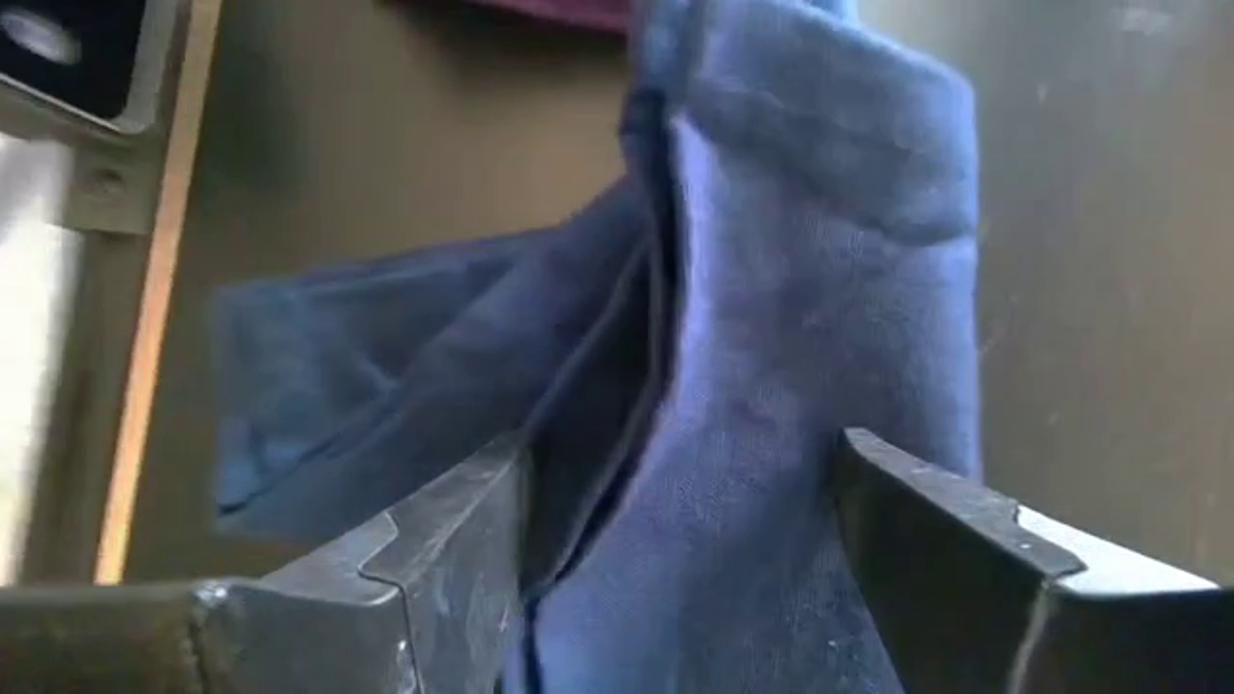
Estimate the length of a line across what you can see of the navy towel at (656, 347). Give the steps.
Actual span ≈ 15.0 cm
Edges: (220, 347), (974, 347)
Apparent span = 974 - 220 = 754 px
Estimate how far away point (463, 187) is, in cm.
13.7
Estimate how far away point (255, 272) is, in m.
0.14
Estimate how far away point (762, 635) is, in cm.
10.5
